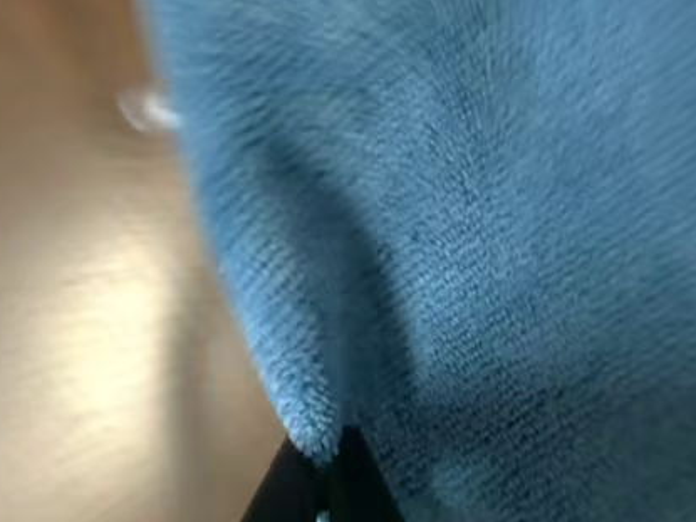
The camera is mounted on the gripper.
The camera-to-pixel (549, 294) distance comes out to 4.4 inches.
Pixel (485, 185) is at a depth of 4.3 inches.
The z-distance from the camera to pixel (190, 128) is 4.5 inches.
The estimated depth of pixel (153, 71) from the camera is 4.5 inches.
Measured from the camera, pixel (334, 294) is 4.4 inches away.
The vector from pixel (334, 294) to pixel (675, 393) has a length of 2.8 inches.
